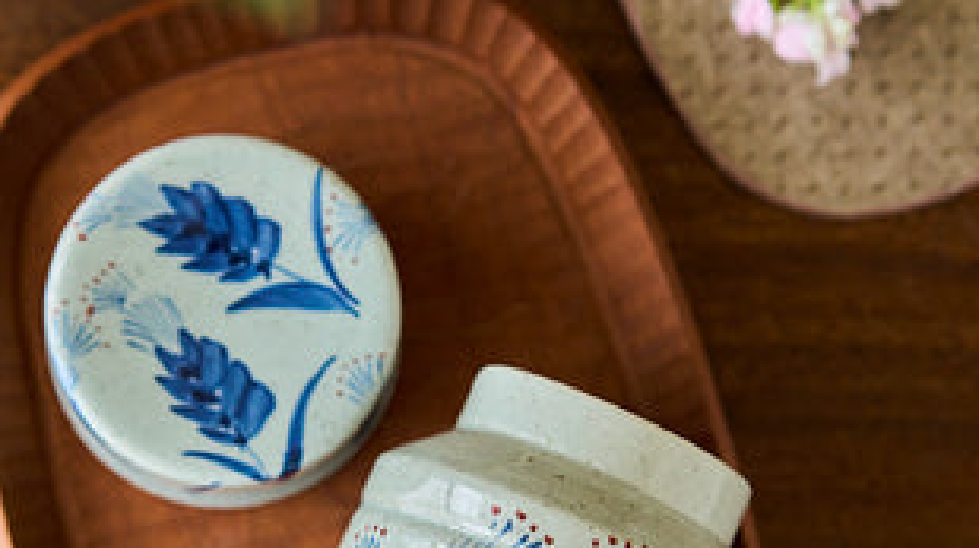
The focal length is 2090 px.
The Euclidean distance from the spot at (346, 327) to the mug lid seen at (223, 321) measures 28 millimetres.
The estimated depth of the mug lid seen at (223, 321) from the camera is 481 millimetres.
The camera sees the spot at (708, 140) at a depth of 515 millimetres.
